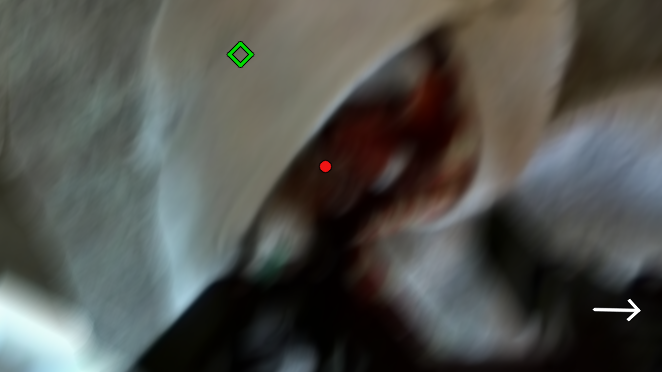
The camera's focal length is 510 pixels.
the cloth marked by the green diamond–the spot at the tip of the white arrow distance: 11.1 centimetres
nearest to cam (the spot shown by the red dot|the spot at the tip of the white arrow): The spot at the tip of the white arrow
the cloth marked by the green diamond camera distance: 13.0 centimetres
